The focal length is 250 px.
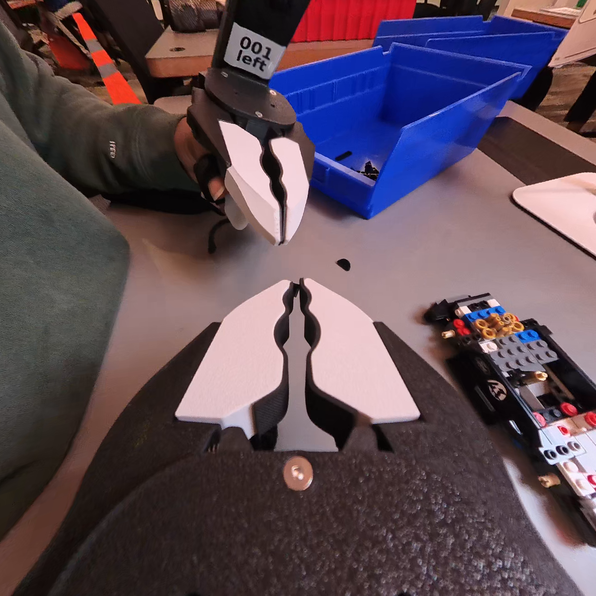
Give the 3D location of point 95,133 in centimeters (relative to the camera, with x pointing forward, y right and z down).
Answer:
(26.5, -21.5, -17.4)

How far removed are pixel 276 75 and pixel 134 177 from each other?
21.8 centimetres

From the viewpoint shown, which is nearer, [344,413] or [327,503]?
[327,503]

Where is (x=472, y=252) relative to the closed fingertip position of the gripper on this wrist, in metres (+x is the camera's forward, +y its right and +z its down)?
(0.123, 0.187, -0.040)

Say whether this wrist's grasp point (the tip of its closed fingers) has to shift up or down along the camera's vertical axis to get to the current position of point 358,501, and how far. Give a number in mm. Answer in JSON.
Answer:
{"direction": "down", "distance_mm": 45}

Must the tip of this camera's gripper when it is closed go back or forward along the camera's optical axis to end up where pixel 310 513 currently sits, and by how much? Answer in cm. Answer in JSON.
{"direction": "back", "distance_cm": 10.0}

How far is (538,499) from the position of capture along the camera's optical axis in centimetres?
14.6

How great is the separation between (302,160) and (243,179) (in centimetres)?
6.1

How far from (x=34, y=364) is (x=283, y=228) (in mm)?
171

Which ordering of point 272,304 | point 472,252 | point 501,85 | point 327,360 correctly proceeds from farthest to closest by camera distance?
point 501,85 → point 472,252 → point 272,304 → point 327,360

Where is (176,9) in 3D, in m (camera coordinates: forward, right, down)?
(0.655, -0.319, -0.756)

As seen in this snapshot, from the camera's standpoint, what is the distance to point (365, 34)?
615mm

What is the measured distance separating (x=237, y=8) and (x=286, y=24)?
3.2cm

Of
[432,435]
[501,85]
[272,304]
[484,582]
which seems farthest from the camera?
[501,85]

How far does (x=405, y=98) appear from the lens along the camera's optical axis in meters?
0.435

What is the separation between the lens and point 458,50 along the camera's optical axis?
1.449 feet

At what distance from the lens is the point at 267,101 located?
20.0cm

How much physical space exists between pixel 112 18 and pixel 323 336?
1.078 m

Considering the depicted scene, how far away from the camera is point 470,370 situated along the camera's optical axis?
17.9cm

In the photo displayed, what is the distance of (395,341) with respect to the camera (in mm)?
87

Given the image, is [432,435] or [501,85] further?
[501,85]

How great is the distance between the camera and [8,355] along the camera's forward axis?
0.138 m

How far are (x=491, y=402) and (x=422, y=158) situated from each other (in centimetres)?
25.3

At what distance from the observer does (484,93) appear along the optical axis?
0.899 ft

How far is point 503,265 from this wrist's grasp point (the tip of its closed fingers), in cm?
23.9

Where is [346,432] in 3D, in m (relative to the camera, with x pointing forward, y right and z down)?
(0.069, 0.014, 0.037)

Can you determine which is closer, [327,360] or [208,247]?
[327,360]
